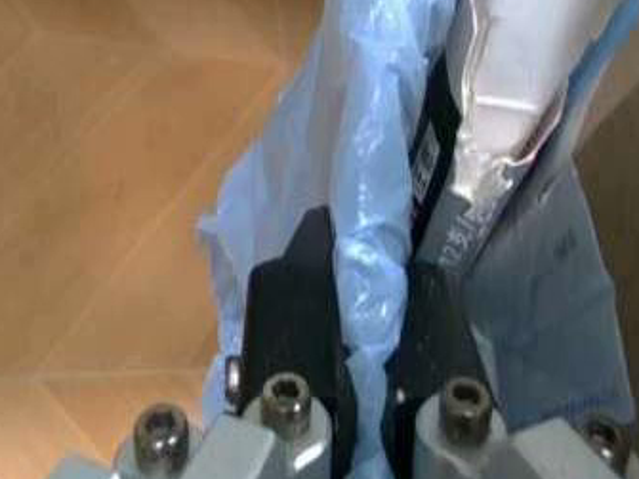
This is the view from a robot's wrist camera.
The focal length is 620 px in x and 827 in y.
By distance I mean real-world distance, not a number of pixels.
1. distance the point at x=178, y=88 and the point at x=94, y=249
Approximately 0.260 meters
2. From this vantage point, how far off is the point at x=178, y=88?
Approximately 1.042 meters
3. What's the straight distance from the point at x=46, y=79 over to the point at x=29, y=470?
Approximately 0.443 meters
